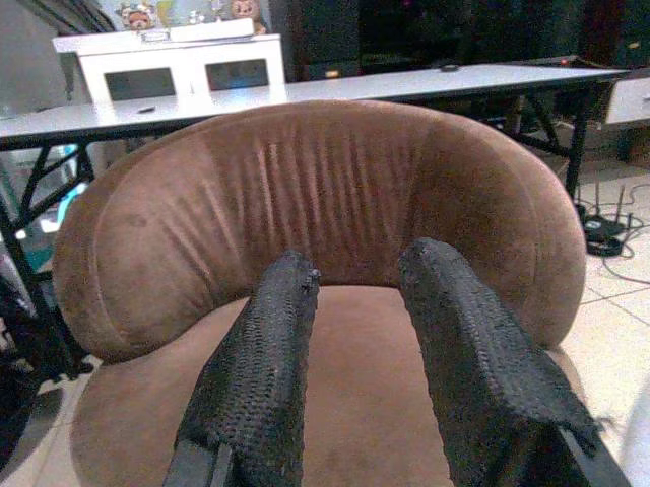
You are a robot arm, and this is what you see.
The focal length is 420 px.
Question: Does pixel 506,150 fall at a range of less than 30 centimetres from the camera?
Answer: No.

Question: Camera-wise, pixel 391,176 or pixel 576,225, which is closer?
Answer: pixel 576,225

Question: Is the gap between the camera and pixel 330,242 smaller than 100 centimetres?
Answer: Yes.

